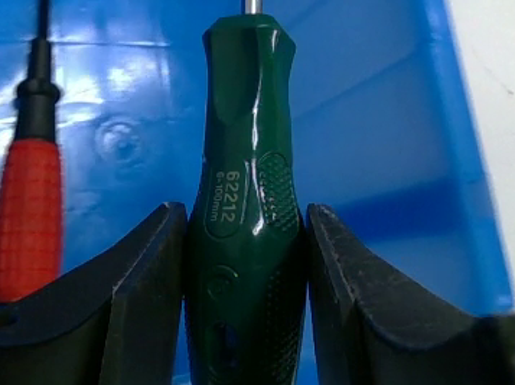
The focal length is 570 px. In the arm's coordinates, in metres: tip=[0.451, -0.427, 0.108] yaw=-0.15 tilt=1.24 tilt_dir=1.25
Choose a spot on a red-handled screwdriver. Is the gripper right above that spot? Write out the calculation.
Red-handled screwdriver: at (26, 222)
Spot straight below the gripper: (244, 213)
Gap right in the image ≈ -0.050 m
Gap up in the image ≈ 0.004 m
Image right, in the arm's axes = (cos(yaw), sin(yaw)) = (cos(-0.15), sin(-0.15)) = (0.989, -0.149)
Image up, in the arm's axes = (-sin(yaw), cos(yaw)) = (0.149, 0.989)
Move = gap right × image right + gap up × image up = -0.050 × (0.989, -0.149) + 0.004 × (0.149, 0.989) = (-0.049, 0.011) m
Goal = tip + move = (0.451, -0.427) + (-0.049, 0.011) = (0.402, -0.416) m
Distance to move = √((-0.049)² + 0.011²) = 0.050 m
Lined up (within 0.02 m)? 0.050 ≥ 0.02, so no
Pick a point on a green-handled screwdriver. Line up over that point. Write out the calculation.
Green-handled screwdriver: at (245, 204)
Spot straight below the gripper: (244, 213)
Gap right in the image ≈ -0.009 m
Gap up in the image ≈ -0.002 m
Image right, in the arm's axes = (cos(yaw), sin(yaw)) = (cos(-0.15), sin(-0.15)) = (0.989, -0.149)
Image up, in the arm's axes = (-sin(yaw), cos(yaw)) = (0.149, 0.989)
Move = gap right × image right + gap up × image up = -0.009 × (0.989, -0.149) + (-0.002) × (0.149, 0.989) = (-0.009, -0.001) m
Goal = tip + move = (0.451, -0.427) + (-0.009, -0.001) = (0.442, -0.428) m
Distance to move = √((-0.009)² + (-0.001)²) = 0.009 m
Already lined up (within 0.02 m)? 0.009 < 0.02, so yes
